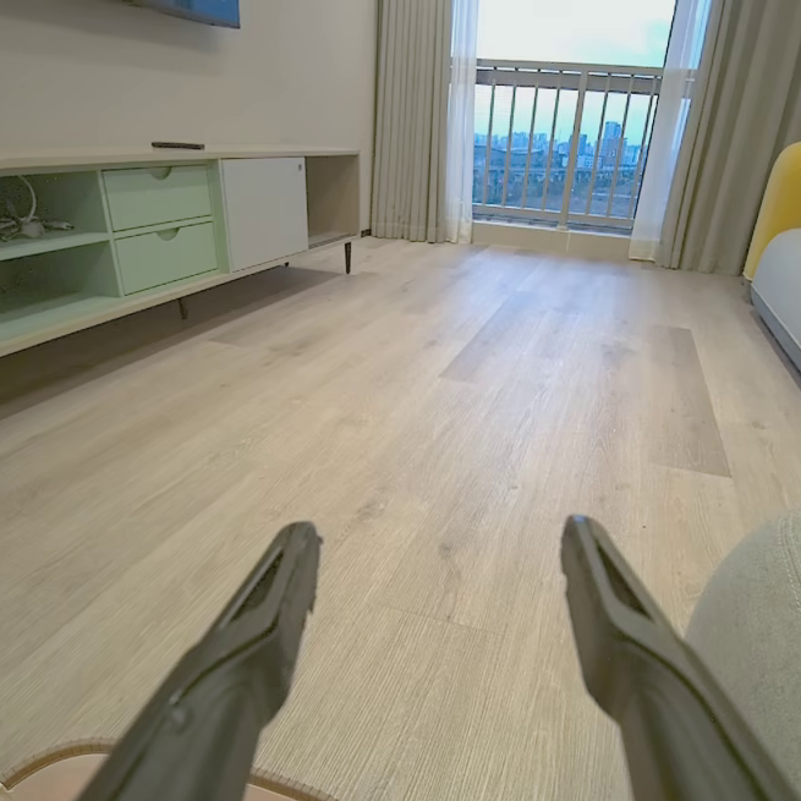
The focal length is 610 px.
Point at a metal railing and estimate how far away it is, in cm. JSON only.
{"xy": [558, 175], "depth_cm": 369.8}
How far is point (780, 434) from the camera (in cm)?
144.1
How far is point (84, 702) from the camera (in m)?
0.680
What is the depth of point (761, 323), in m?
2.377
